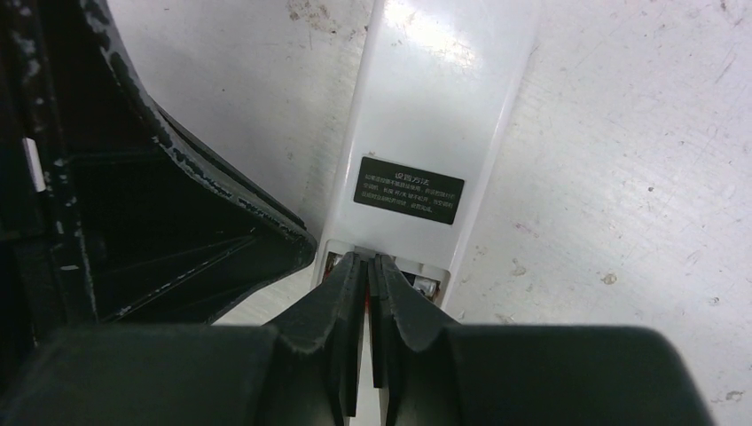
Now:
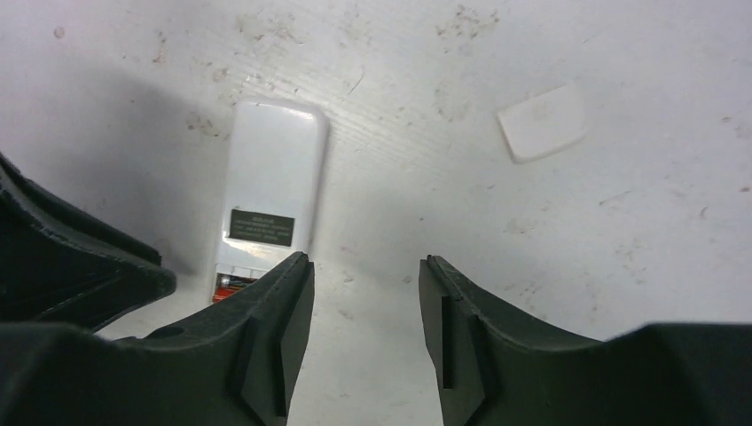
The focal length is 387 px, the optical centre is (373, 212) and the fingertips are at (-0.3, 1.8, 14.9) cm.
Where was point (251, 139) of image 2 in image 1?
[403, 39]
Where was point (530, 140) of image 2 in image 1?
out of view
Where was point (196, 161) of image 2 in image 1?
[300, 75]
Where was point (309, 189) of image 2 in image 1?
[492, 134]
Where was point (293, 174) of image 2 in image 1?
[470, 105]
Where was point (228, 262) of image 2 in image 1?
[347, 238]
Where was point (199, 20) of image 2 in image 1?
out of view
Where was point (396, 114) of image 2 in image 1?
[643, 8]
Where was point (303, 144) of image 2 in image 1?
[493, 52]
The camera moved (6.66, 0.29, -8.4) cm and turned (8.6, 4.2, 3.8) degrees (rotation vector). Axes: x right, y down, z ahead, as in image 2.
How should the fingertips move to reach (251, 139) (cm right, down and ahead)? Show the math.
Match in image 1: (403, 39)
Lens distortion: small
With the camera's turn undone = (403, 39) rotated by (-8.6, -4.2, -3.8) degrees = (365, 104)
Shift in x = 365 − 251 = 114 px
Pixels from centre = 365 − 373 = -8 px
Depth = (focal length × move right − pixels from centre × move ahead) ÷ shift = (387 × 6.66 − (-8) × (-8.4)) ÷ 114 = (2577.42 − 67.2) ÷ 114 = 2510.22 ÷ 114 = 22.0 cm
Right of the camera = (x − centre x) × depth ÷ focal length = (251 − 373) × 22.0 ÷ 387 = -6.9 cm
Down from the camera = (y − centre y) × depth ÷ focal length = (139 − 212) × 22.0 ÷ 387 = -4.1 cm
Offset = (right, down, depth) − fingertips = (-6.9, -4.1, 22.0) − (-0.3, 1.8, 14.9) = (-6.6, -5.9, 7.1) cm
Between the fingers? no
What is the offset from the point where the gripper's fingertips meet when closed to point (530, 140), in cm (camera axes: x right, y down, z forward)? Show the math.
Match in image 1: out of view, so can't triangulate
Depth ≈ 23.6 cm
Right of the camera = (x − centre x) × depth ÷ focal length = (530 − 373) × 23.6 ÷ 387 = 9.6 cm
Down from the camera = (y − centre y) × depth ÷ focal length = (140 − 212) × 23.6 ÷ 387 = -4.4 cm
Offset = (right, down, depth) − fingertips = (9.6, -4.4, 23.6) − (-0.3, 1.8, 14.9) = (9.9, -6.2, 8.7) cm
Between the fingers? no
